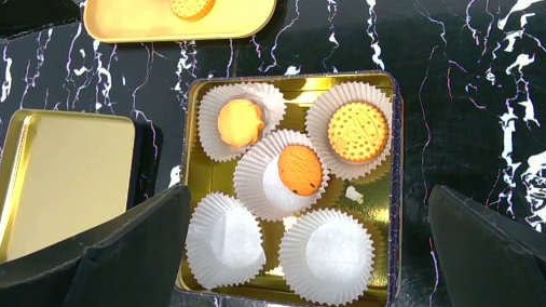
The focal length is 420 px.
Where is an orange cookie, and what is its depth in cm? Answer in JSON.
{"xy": [357, 129], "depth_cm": 33.7}
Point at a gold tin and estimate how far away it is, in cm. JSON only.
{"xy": [65, 164], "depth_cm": 44.1}
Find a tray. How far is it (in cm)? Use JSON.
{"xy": [130, 12], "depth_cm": 44.3}
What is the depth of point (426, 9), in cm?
35.3
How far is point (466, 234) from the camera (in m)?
0.11
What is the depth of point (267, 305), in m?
0.36
